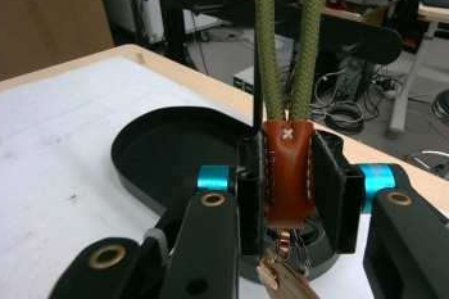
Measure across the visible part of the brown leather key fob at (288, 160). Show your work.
Real span: about 4.0 cm
Edges: (288, 120), (290, 227)
Span in pixels = sqrt((290 - 288)^2 + (227 - 120)^2) = 107 px
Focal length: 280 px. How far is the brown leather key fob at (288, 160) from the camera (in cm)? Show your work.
Distance = focal length * real span / span in pixels = 280 * 4.0 / 107 = 10.5 cm
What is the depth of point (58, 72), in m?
0.532
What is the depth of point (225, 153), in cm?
36.7
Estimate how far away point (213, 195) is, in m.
0.070
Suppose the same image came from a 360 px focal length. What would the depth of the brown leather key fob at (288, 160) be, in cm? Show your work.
Distance = focal length * real span / span in pixels = 360 * 4.0 / 107 = 13.5 cm
